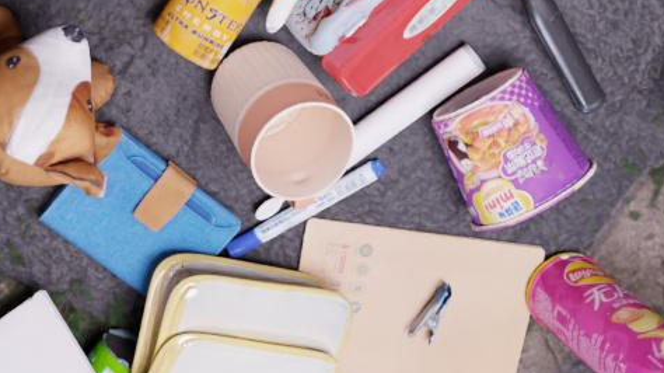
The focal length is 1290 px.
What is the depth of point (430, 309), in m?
1.08
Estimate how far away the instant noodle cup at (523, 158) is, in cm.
101.8
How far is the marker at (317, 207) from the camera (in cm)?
105.9
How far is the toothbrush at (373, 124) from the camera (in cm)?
104.0
